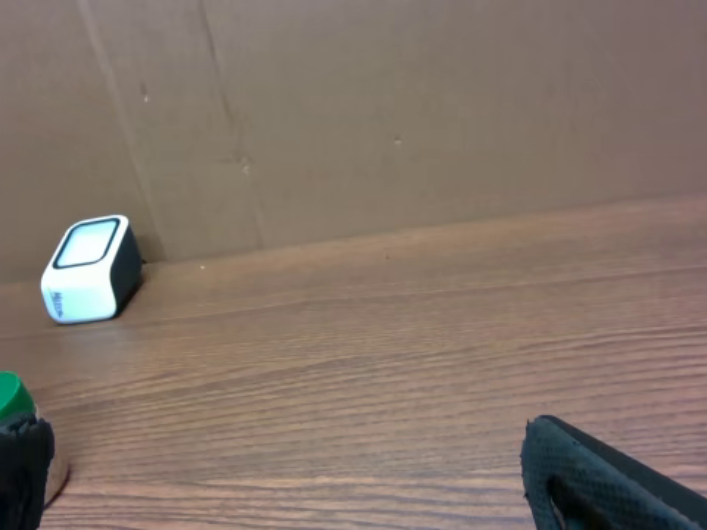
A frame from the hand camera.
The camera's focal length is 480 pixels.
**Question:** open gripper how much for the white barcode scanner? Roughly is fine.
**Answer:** 0.12 m wide.

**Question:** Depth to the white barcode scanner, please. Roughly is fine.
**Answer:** Estimated at 0.54 m.

